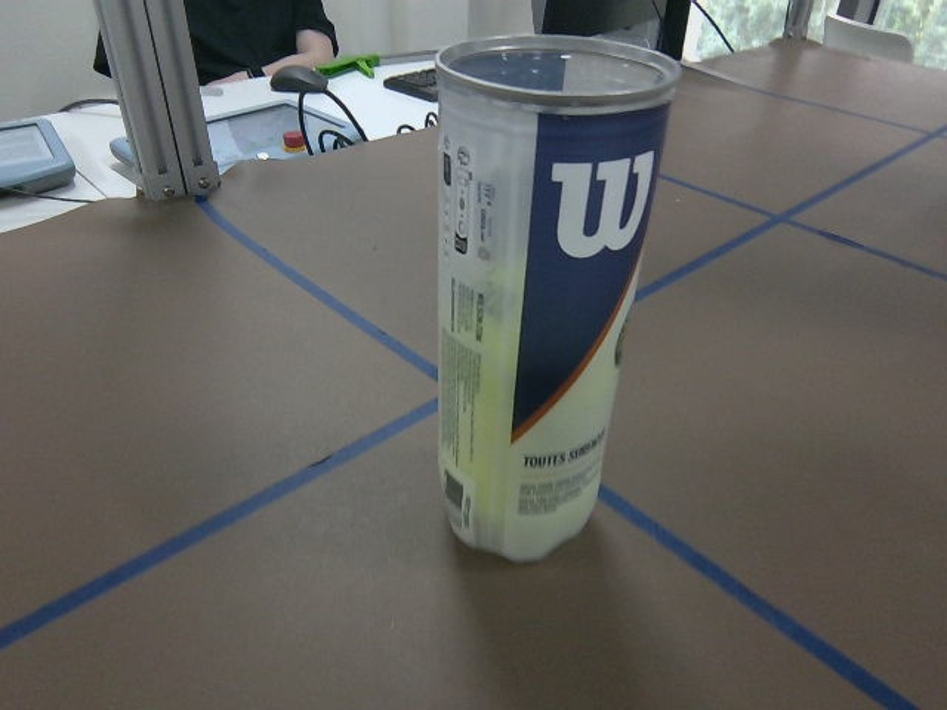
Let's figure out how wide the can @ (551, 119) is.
Probably around 7.1cm.

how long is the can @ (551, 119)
About 22.2cm, I think.

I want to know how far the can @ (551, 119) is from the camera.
Close to 20.4cm.

